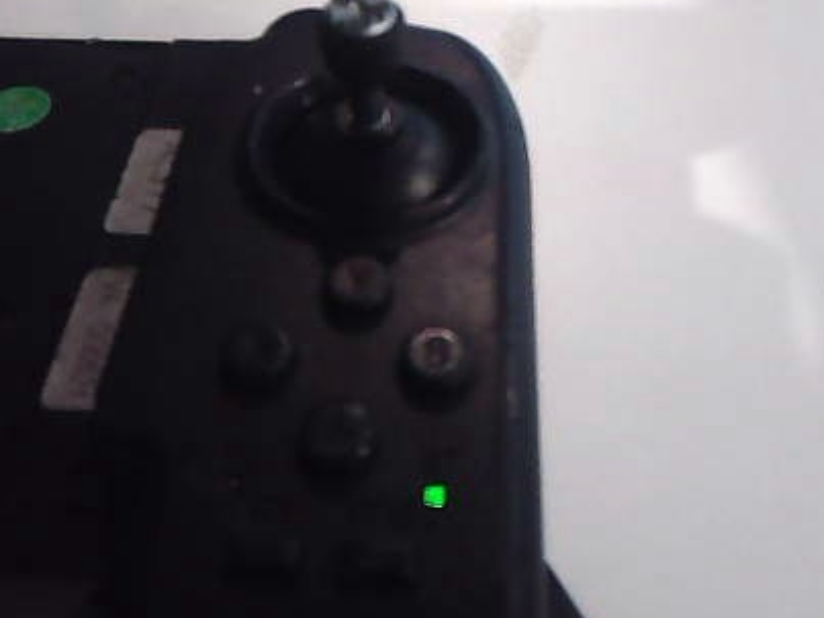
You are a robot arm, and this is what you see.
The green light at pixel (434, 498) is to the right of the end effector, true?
yes

